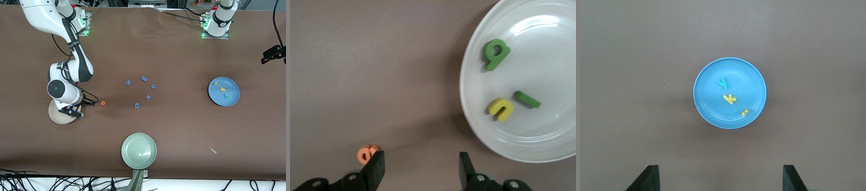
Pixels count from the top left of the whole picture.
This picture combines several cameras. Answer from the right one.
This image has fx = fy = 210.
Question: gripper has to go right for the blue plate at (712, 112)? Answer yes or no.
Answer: no

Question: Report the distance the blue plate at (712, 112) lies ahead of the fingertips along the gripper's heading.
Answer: That'd be 42.5 centimeters.

